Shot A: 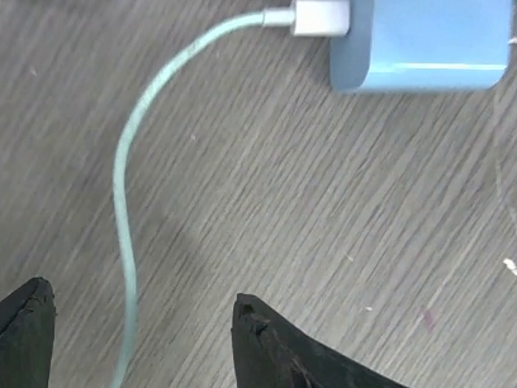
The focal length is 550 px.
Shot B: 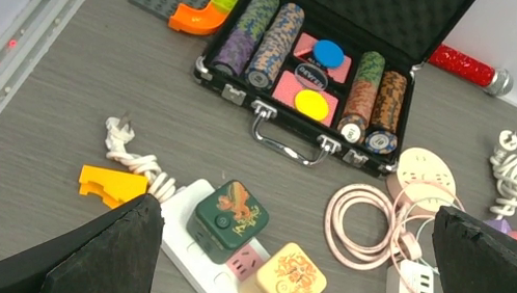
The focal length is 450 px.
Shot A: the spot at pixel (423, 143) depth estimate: 19.8 centimeters
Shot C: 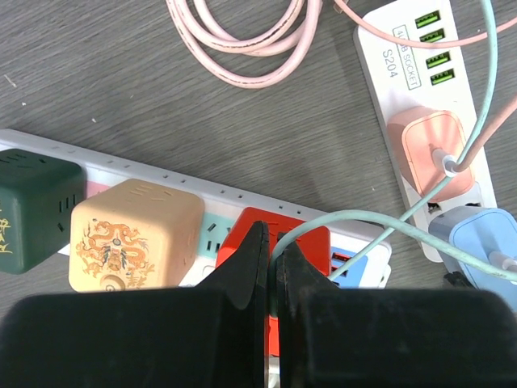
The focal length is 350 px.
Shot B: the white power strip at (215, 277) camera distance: 45.5 centimeters
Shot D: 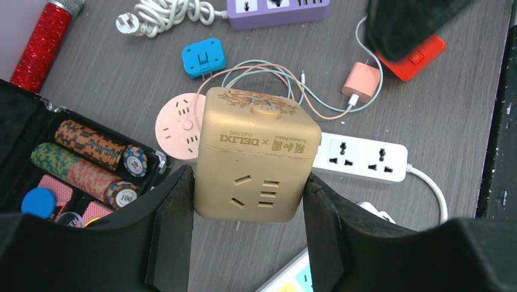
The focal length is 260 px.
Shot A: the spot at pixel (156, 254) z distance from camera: 17.5 centimeters
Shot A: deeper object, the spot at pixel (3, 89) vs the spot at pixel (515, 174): the spot at pixel (515, 174)
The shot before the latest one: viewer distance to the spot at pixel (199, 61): 23.7 centimeters
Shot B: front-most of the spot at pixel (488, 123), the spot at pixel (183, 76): the spot at pixel (183, 76)
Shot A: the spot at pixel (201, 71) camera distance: 17.5 centimeters
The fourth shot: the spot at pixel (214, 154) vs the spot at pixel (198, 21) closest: the spot at pixel (214, 154)
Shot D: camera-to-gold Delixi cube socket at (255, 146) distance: 11.7 centimeters
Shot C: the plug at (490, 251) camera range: 13.5 centimeters
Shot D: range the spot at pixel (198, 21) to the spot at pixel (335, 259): 45.9 centimeters
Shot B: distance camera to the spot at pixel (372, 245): 56.6 centimeters
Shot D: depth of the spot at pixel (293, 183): 12.9 centimeters
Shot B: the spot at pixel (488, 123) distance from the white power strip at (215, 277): 57.6 centimeters
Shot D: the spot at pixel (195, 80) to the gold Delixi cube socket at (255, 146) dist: 34.2 centimeters
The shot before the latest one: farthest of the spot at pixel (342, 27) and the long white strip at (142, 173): the long white strip at (142, 173)
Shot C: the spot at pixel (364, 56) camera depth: 19.4 centimeters
